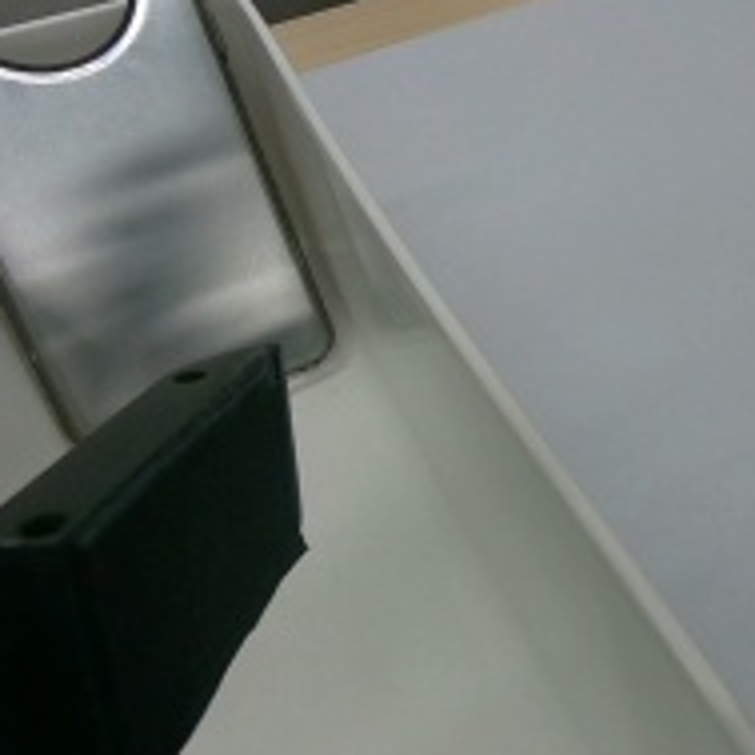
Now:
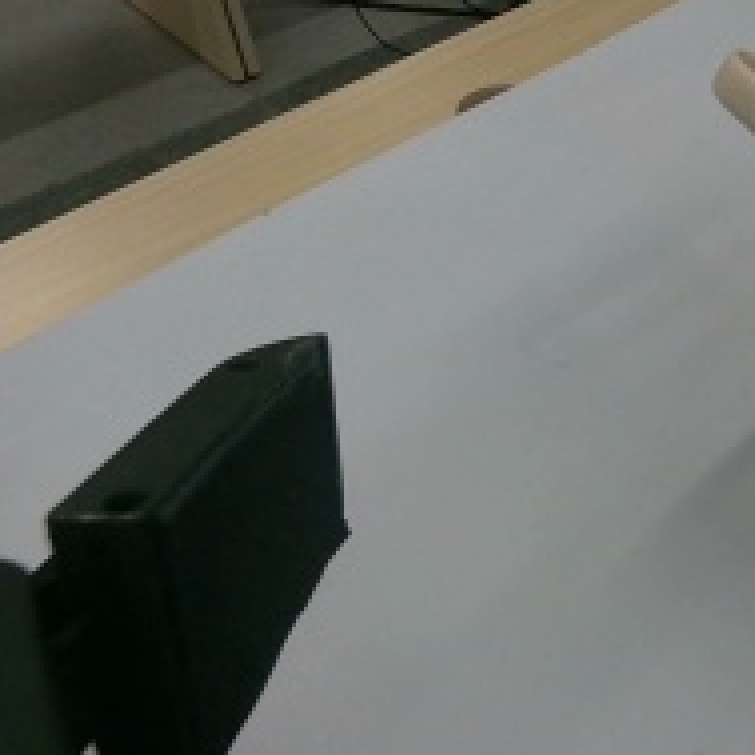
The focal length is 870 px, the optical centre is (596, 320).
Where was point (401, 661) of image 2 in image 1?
[658, 299]
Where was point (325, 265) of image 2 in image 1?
[598, 39]
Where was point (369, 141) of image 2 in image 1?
out of view
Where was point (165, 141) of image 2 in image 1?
hidden
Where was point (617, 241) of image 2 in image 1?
out of view
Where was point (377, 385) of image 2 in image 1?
[642, 122]
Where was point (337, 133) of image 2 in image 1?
out of view
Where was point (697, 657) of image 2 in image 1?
out of view
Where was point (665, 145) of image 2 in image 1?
out of view
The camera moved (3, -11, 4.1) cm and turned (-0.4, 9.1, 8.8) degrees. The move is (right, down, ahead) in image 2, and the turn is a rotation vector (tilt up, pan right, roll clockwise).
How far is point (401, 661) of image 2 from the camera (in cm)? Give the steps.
Match in image 1: (658, 299)
Lens distortion: small
Without the rotation = (658, 299) rotated by (0.4, -9.1, -8.8) degrees = (516, 294)
Disparity in y = 294 - 661 = -367 px
Pixels from centre = 294 - 320 = -26 px
Depth = (focal length * move down - pixels from centre * move ahead) / disparity = (870 * (-11) - (-26) * 4.1) / (-367) = (-9570 - (-106.6)) / (-367) = -9463.4 / (-367) = 25.8 cm
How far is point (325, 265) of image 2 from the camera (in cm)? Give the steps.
Match in image 1: (598, 39)
Lens distortion: small
Without the rotation = (598, 39) rotated by (0.4, -9.1, -8.8) degrees = (414, 41)
Disparity in y = 41 - 265 = -224 px
Pixels from centre = 41 - 320 = -279 px
Depth = (focal length * move down - pixels from centre * move ahead) / disparity = (870 * (-11) - (-279) * 4.1) / (-224) = (-9570 - (-1143.9)) / (-224) = -8426.1 / (-224) = 37.6 cm
